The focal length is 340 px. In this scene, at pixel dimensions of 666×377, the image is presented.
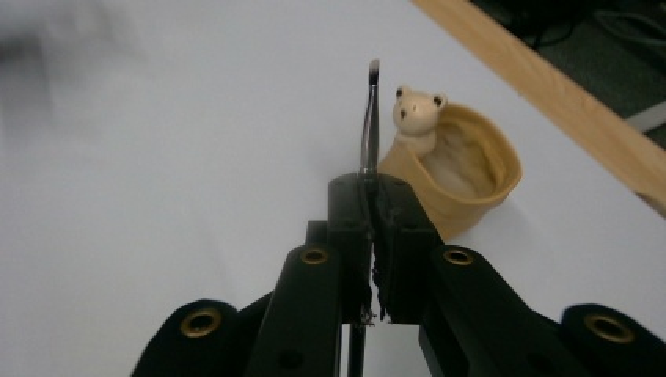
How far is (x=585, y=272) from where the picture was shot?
0.253 metres

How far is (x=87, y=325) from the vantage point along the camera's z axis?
0.720 ft

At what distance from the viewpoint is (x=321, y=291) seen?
0.063 meters

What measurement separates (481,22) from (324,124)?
0.287 meters

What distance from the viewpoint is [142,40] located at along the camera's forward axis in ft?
1.185

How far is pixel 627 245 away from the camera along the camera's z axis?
0.871ft

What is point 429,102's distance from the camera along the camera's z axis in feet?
0.627

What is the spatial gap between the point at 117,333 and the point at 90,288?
3.9 cm

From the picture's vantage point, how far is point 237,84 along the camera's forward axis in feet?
1.101

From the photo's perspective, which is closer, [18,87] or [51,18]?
[18,87]

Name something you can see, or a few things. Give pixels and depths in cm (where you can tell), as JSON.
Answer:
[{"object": "thin brush", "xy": [369, 118]}, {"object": "bear-trimmed tan cup", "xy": [462, 168], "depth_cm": 26.1}]

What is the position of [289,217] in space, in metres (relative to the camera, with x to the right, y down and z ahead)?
(-0.033, 0.023, 0.265)

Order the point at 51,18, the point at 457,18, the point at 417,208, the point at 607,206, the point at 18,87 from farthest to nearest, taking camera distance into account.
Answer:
the point at 457,18
the point at 51,18
the point at 18,87
the point at 607,206
the point at 417,208

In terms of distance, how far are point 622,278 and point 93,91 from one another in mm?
475

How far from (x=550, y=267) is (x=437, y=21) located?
1.088ft

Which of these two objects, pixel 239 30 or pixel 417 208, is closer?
pixel 417 208

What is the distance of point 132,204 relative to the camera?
26.4 cm

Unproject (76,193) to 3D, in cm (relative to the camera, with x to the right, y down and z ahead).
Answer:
(-20.2, 0.5, 26.7)
